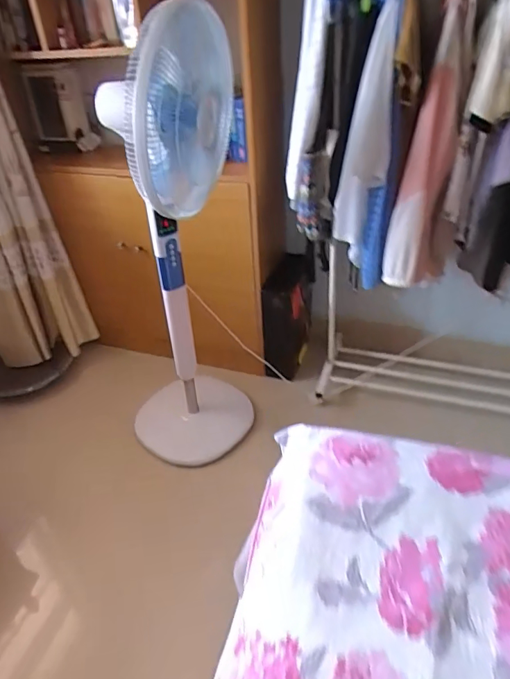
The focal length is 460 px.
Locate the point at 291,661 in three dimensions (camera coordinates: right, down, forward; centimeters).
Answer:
(4.8, 42.5, 62.7)

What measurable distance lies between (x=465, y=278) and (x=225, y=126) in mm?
974

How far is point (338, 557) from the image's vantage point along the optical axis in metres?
0.73

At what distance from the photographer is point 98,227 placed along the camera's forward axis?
1.57 meters

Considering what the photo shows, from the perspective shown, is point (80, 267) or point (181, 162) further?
point (80, 267)

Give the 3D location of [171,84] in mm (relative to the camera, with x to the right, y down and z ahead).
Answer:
(-158, -478, 858)

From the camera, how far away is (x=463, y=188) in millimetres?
1088

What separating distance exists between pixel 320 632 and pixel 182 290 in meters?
0.87

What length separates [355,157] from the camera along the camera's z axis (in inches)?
47.48

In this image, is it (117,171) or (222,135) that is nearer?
(222,135)

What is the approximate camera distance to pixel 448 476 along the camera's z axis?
84.6cm

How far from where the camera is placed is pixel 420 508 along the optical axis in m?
0.80

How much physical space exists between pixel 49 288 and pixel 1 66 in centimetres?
70.0

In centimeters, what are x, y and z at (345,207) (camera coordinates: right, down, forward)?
(23.7, -34.9, 121.4)

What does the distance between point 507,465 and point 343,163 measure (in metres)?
0.82

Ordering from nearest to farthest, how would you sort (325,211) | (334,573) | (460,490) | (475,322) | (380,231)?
1. (334,573)
2. (460,490)
3. (380,231)
4. (325,211)
5. (475,322)

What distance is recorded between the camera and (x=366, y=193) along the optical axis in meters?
1.16

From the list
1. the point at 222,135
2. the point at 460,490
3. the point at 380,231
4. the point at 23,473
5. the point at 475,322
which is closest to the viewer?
the point at 460,490

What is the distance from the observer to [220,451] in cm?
152.3

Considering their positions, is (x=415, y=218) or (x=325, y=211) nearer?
(x=415, y=218)

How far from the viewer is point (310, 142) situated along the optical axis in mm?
1329

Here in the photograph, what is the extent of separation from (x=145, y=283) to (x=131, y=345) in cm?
34.1

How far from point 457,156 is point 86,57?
1.00 meters
